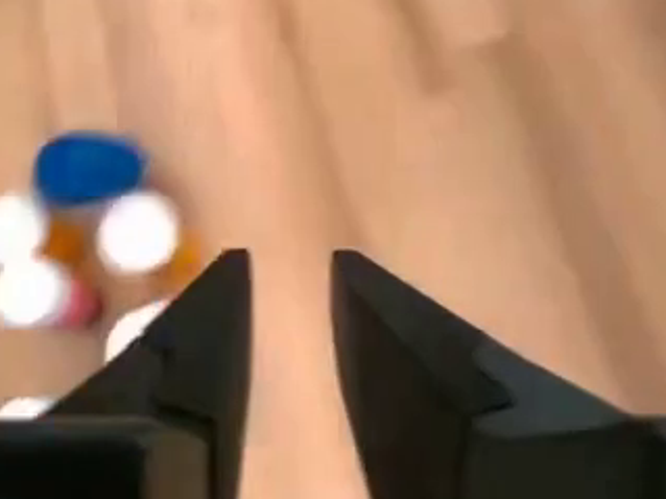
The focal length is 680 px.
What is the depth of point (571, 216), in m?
0.404
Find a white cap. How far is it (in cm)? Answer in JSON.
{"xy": [138, 226], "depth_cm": 38.7}
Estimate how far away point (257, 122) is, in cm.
46.5
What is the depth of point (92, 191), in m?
0.388
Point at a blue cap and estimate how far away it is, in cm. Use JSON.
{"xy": [86, 163], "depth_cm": 38.6}
